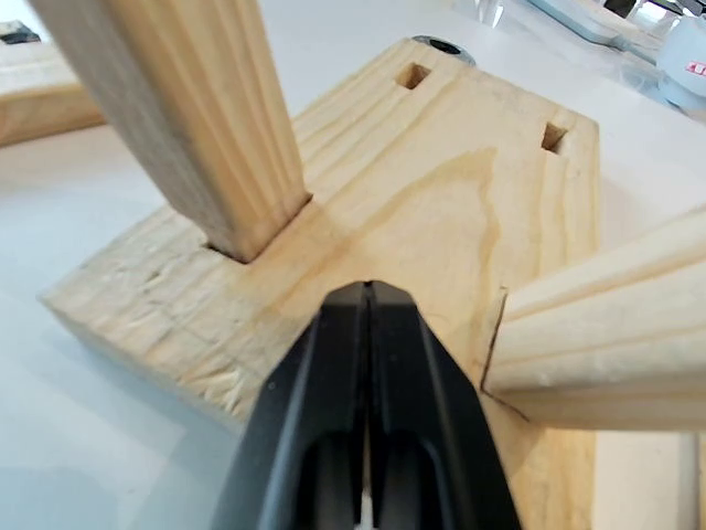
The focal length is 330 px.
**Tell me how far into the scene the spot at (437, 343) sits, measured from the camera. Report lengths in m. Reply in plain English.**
Somewhere near 0.071 m.

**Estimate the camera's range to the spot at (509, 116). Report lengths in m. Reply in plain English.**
Depth: 0.178 m.

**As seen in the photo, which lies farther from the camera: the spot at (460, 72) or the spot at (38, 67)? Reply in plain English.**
I'd go with the spot at (460, 72).

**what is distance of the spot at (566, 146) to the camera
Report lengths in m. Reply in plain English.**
Looks like 0.175 m.

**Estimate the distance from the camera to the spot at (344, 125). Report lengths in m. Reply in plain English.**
Somewhere near 0.150 m.

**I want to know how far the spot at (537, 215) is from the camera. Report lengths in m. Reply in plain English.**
The camera is 0.139 m from the spot at (537, 215).

